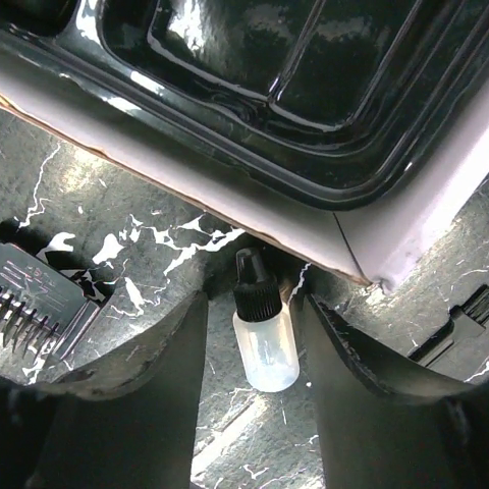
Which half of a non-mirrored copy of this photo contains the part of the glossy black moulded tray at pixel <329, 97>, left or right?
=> Right.
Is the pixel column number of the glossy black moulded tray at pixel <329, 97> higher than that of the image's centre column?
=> Yes.
